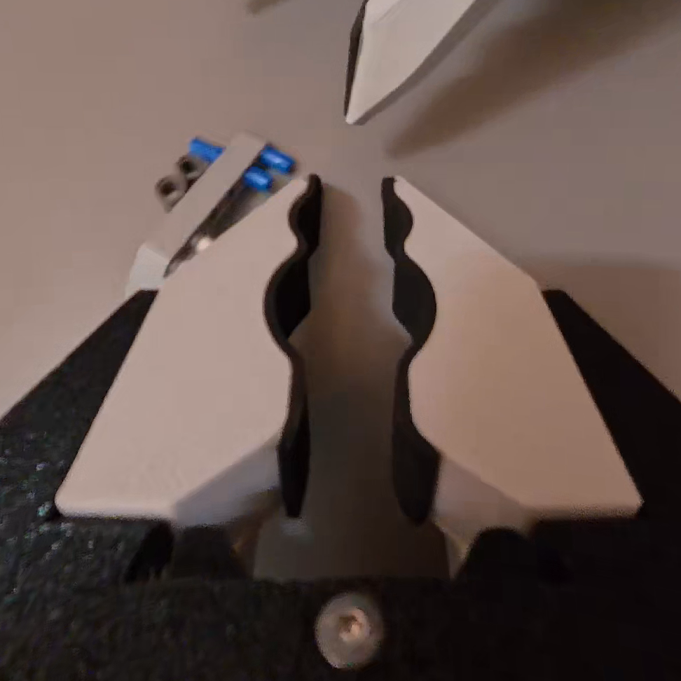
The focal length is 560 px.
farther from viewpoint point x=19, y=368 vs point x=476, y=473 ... point x=19, y=368
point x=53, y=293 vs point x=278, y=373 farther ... point x=53, y=293
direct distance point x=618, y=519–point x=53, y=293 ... 14.1 cm
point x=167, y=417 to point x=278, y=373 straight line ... 1.6 cm
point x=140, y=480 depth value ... 7.1 cm
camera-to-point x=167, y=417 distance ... 7.8 cm
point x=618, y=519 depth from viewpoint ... 6.7 cm
